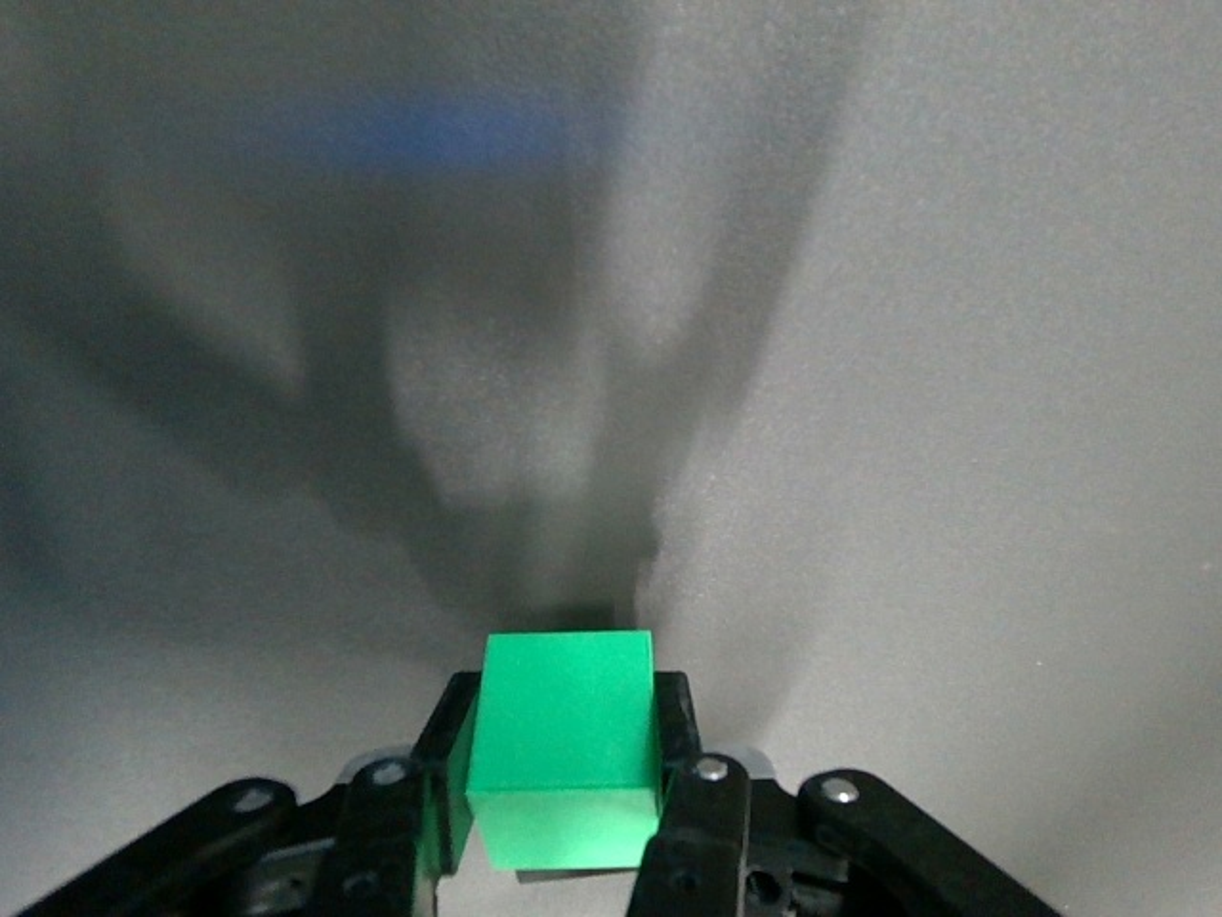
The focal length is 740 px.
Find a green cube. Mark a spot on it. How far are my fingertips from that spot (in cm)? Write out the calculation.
Where the fingertips would meet: pixel (570, 746), depth ≈ 16.4 cm
Green cube: pixel (564, 744), depth ≈ 13.5 cm
Ahead = object depth - fingertip depth = 13.5 - 16.4 = -2.9 cm
Right of the fingertips ≈ 0.1 cm
Down from the fingertips ≈ -1.2 cm
Total distance = √(ahead² + right² + down²) = √((-2.9)² + 0.1² + (-1.2)²) = 3.1 cm
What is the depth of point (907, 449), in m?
0.155
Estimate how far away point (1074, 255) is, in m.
0.132
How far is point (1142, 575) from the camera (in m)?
0.185
